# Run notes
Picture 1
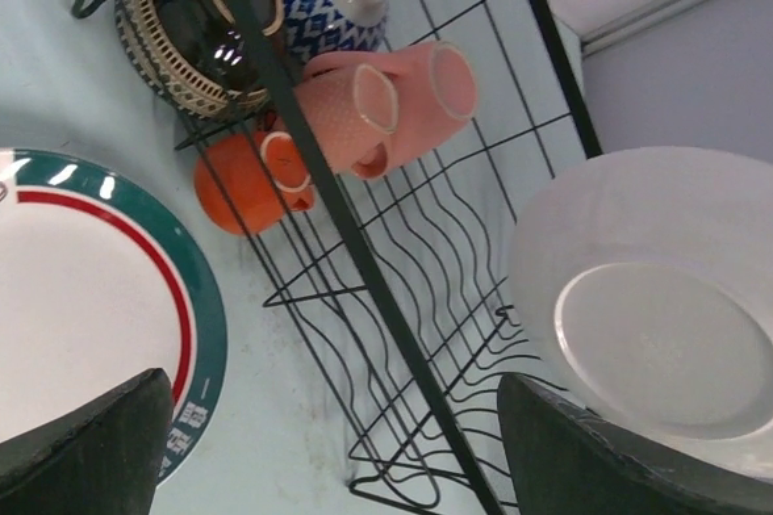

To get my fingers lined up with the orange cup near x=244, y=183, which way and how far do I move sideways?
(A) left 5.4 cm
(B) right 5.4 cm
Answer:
A
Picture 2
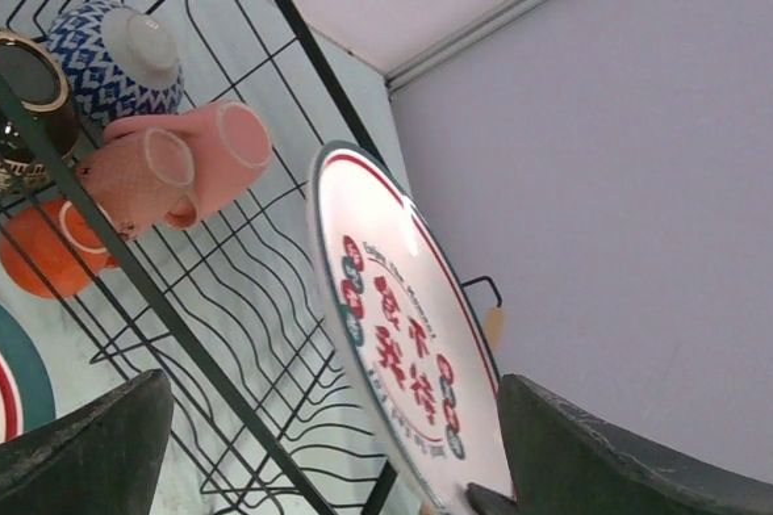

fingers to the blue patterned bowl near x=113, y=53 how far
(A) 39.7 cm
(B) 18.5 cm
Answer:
A
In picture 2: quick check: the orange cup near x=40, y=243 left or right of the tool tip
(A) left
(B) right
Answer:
A
